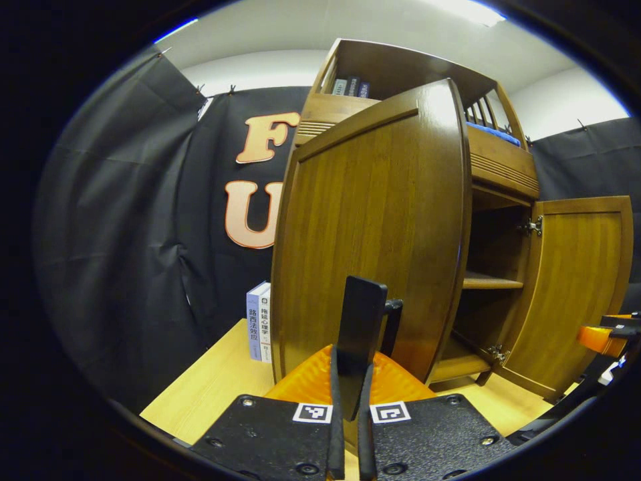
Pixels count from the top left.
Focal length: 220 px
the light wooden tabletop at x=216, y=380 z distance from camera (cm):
36.8
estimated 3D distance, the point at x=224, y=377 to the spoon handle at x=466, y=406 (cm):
Not in view.
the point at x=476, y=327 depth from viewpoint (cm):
45.4
